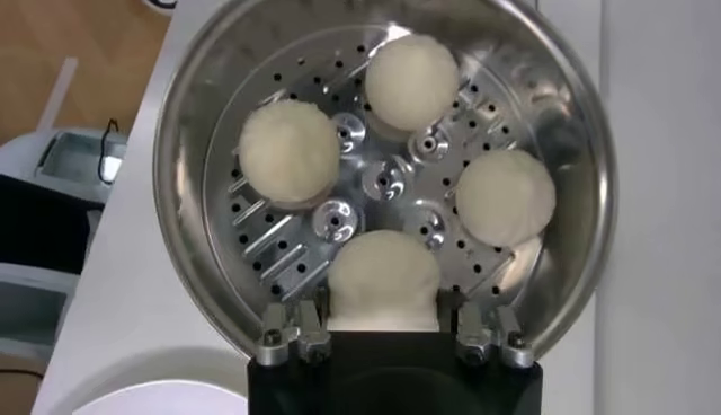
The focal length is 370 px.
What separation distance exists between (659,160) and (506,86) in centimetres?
27.9

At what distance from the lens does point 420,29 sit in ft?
1.05

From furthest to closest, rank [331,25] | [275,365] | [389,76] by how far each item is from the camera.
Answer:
[331,25] → [389,76] → [275,365]

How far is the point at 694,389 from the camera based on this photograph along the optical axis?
405mm

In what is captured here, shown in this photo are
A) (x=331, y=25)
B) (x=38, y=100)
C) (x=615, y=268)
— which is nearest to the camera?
(x=331, y=25)

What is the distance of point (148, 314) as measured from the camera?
40.0 centimetres

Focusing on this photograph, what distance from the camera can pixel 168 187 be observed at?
8.65 inches

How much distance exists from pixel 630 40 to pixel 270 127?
515 millimetres

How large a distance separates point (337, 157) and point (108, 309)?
1.042 feet

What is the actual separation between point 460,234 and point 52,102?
150.1 centimetres

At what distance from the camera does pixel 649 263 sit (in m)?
0.43

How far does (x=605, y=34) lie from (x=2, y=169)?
1314mm

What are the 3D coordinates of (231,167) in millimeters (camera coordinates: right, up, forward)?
(-106, 33, 294)

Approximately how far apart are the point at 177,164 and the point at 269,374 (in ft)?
0.50

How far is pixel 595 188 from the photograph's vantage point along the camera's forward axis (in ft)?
0.78

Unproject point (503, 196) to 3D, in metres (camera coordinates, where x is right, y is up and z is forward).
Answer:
(0.101, 0.009, 0.269)

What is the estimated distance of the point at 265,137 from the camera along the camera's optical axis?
26.0 centimetres

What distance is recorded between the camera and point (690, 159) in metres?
0.45

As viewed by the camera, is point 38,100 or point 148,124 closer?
point 148,124

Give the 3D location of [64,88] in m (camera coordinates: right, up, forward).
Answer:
(-1.015, 0.407, 1.237)

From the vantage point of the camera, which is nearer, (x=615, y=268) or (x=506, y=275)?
(x=506, y=275)

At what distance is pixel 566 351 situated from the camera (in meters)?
0.43

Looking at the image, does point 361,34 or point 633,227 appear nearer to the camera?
point 361,34
